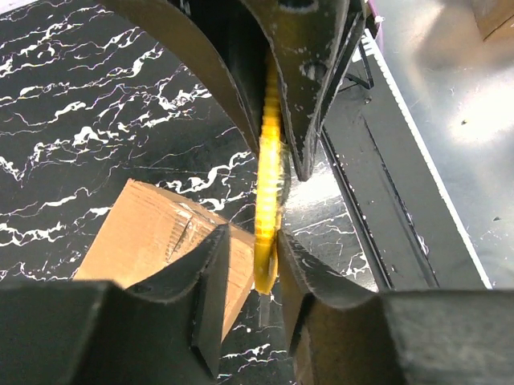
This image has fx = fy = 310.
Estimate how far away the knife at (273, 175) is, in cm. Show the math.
Real span ≈ 1.3 cm
Edge pixels: (257, 174), (285, 176)
Span in the image = sqrt((285 - 257)^2 + (176 - 174)^2) = 28 px
Distance from the camera = focal length * real span / span in the image = 310 * 1.3 / 28 = 14.4 cm
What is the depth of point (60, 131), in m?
0.502
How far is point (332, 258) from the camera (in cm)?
45.9
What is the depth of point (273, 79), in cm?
12.7
